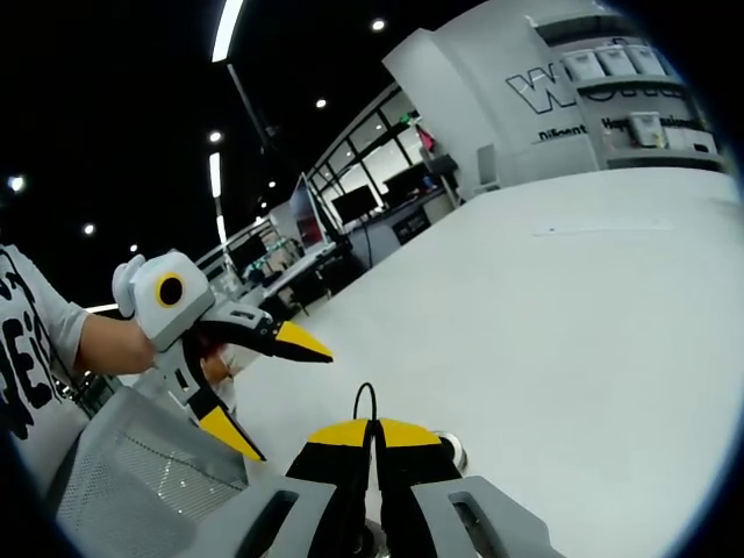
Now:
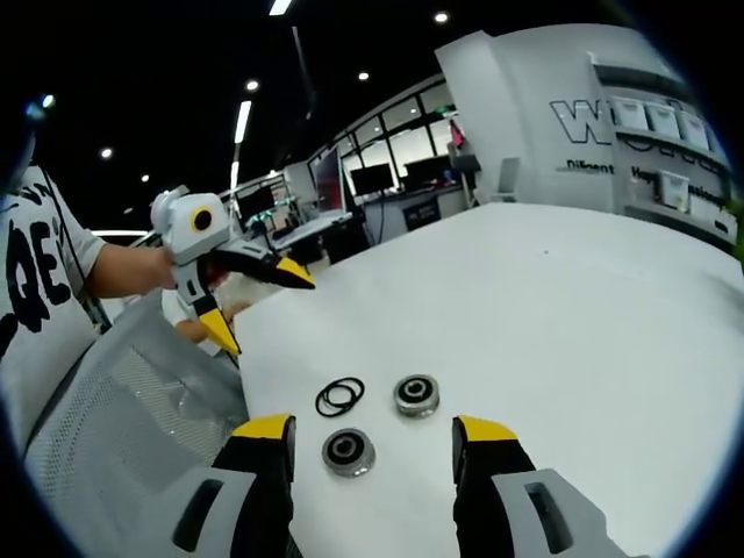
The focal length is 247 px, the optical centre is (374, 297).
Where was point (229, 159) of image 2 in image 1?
[213, 215]
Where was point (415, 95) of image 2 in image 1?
[376, 111]
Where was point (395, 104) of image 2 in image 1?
[359, 124]
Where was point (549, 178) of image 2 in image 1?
[526, 156]
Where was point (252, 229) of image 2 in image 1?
[250, 279]
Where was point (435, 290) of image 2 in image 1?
[436, 306]
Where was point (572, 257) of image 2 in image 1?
[578, 227]
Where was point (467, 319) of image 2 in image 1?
[480, 334]
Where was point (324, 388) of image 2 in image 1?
hidden
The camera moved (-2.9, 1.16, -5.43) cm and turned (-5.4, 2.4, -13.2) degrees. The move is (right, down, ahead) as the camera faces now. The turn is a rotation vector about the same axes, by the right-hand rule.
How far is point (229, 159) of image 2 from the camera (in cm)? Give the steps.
Same point in image 1: (213, 215)
Lens distortion: too large to triangulate
Depth by eye ~ 316.5 cm
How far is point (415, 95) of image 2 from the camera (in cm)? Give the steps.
Same point in image 1: (376, 111)
Lens distortion: too large to triangulate
Depth by eye ~ 264.2 cm
